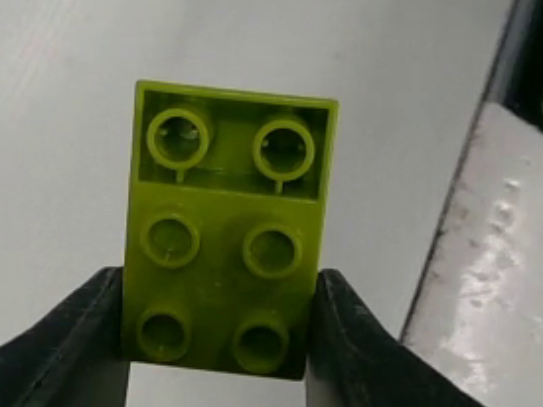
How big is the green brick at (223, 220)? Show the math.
Real span ≈ 4.5 cm
Opposite edges: (209, 367), (237, 92)
Span in pixels = √((237 - 209)² + (367 - 92)²) = 276 px
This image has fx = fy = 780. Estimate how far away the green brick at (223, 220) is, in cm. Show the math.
Distance = focal length × real span / span in pixels = 780 × 4.5 / 276 = 12.7 cm
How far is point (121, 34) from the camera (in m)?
0.38
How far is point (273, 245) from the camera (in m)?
0.12
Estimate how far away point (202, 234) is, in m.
0.12
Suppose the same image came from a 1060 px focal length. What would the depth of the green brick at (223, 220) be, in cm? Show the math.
Distance = focal length × real span / span in pixels = 1060 × 4.5 / 276 = 17.3 cm
